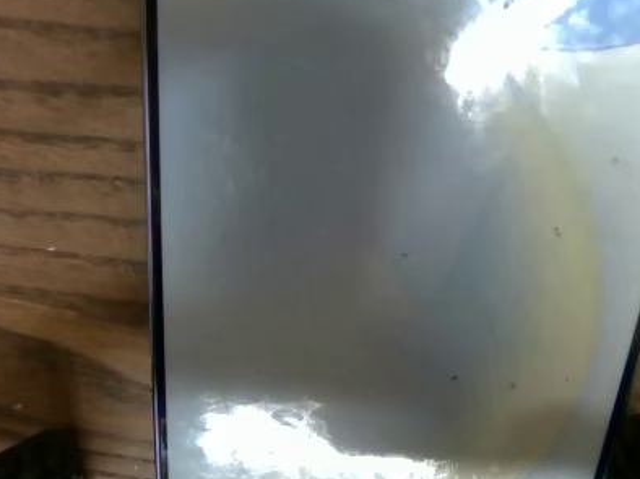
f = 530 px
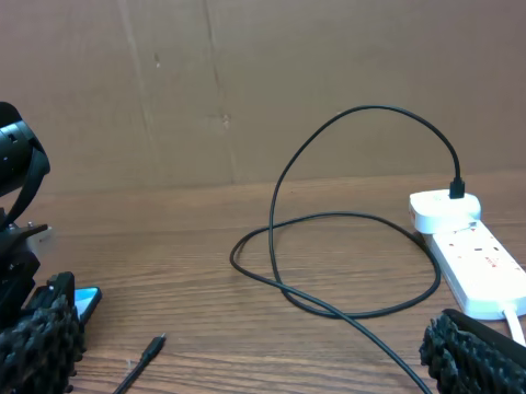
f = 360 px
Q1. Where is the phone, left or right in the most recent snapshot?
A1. left

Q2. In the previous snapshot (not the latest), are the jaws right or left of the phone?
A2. left

